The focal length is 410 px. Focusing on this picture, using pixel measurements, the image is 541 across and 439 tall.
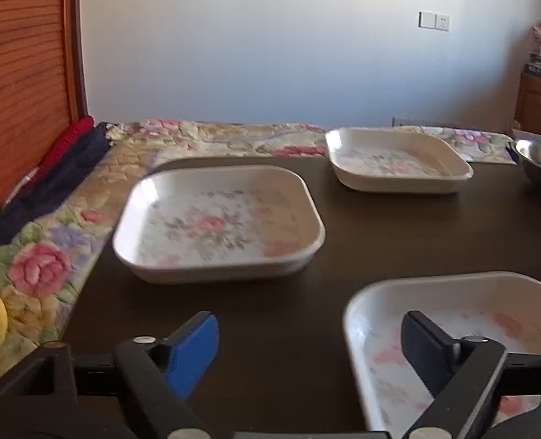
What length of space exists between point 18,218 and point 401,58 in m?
1.864

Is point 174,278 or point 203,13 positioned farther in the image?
point 203,13

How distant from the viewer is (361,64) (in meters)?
1.932

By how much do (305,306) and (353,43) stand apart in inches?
75.80

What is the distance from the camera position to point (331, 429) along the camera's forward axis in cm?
16.9

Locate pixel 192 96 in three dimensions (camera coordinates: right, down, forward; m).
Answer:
(-0.408, -0.632, 2.025)

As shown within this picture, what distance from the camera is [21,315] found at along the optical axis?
20.74 inches

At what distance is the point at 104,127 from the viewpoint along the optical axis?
1192 millimetres

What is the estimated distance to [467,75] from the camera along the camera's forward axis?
6.305ft

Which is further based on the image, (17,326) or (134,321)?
(17,326)

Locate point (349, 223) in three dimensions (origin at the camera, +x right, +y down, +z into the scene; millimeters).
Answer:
(63, 4, 325)

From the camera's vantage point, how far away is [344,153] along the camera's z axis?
454 mm

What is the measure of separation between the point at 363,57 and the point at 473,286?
192.7 cm

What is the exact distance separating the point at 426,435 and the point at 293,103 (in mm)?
2080

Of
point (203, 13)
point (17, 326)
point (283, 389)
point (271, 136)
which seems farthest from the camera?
point (203, 13)

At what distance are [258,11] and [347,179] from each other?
68.98 inches

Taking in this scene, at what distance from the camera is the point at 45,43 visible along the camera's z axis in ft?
2.893

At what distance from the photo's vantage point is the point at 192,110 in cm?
206.5

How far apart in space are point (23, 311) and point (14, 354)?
7.5 centimetres

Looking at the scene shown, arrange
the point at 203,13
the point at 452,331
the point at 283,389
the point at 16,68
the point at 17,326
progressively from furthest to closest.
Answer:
the point at 203,13
the point at 16,68
the point at 17,326
the point at 452,331
the point at 283,389

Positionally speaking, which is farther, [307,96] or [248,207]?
[307,96]

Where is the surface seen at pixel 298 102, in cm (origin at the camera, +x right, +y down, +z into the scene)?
(13.5, -60.0, 203.8)

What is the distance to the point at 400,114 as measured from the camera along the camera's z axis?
2.048 m
